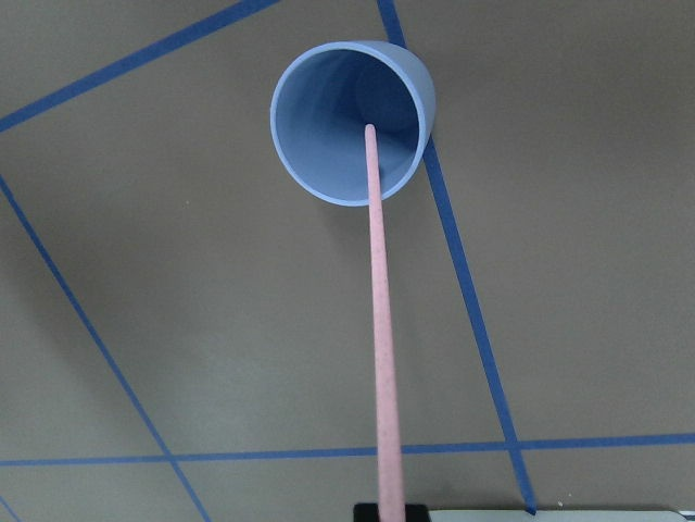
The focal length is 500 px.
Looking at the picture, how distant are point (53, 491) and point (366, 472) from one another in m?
0.51

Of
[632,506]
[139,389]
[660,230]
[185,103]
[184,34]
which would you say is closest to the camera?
[660,230]

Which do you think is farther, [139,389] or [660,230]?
[139,389]

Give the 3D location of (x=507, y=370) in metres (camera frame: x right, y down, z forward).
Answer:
(0.128, 0.089, 0.404)

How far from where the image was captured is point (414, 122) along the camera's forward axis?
1.111ft

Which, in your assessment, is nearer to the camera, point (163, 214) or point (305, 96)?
point (305, 96)

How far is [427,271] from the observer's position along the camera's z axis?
15.20 inches

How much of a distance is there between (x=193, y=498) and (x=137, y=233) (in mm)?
362

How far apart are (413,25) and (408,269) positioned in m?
0.17

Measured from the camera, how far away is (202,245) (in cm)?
44.0

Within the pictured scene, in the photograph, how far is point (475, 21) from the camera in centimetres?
30.1

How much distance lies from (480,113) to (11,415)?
70.5cm

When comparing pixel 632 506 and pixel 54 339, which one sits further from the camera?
pixel 54 339

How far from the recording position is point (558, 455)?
427 millimetres

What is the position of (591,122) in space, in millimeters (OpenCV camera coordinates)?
(148, -84, 307)

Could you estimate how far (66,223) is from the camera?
0.48m

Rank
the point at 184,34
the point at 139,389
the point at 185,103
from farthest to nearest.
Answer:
the point at 139,389
the point at 185,103
the point at 184,34

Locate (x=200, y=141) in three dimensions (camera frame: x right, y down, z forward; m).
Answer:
(-0.117, -0.092, 0.394)

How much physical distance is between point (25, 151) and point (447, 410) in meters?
0.44

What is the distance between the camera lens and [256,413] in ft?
1.70

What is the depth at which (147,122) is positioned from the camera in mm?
401

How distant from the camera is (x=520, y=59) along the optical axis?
0.994 feet

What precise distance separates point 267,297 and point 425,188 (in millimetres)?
175
